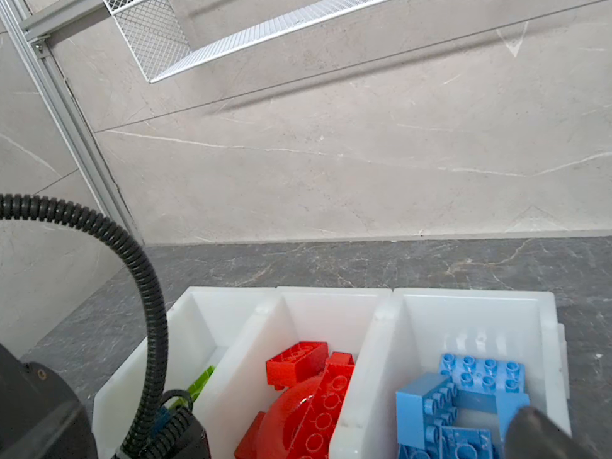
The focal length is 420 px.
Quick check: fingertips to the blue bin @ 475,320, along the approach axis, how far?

0.188 metres

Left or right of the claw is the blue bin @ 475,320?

right

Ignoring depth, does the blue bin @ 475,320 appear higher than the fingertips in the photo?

yes

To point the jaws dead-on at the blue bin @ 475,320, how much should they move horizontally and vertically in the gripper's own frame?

right by 0.141 metres / down by 0.154 metres

